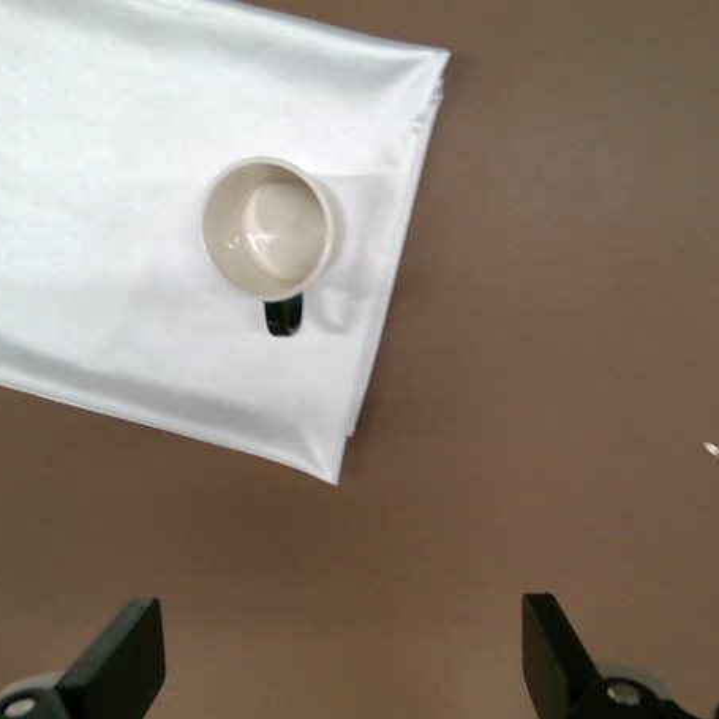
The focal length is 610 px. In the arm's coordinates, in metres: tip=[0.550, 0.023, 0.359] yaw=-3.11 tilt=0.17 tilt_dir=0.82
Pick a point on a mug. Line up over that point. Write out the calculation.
Mug: pixel (266, 220)
Spot straight below the gripper: (419, 351)
Gap right in the picture ≈ -0.124 m
Gap up in the picture ≈ 0.108 m
Picture right, in the arm's axes = (cos(yaw), sin(yaw)) = (cos(-3.11), sin(-3.11)) = (-1.000, -0.032)
Picture up, in the arm's axes = (-sin(yaw), cos(yaw)) = (0.032, -1.000)
Move = gap right × picture right + gap up × picture up = -0.124 × (-1.000, -0.032) + 0.108 × (0.032, -1.000) = (0.127, -0.104) m
New position = tip + move = (0.550, 0.023) + (0.127, -0.104) = (0.677, -0.081) m
Distance to move = √(0.127² + (-0.104)²) = 0.164 m
Already lined up (within 0.02 m)? 0.164 ≥ 0.02, so no
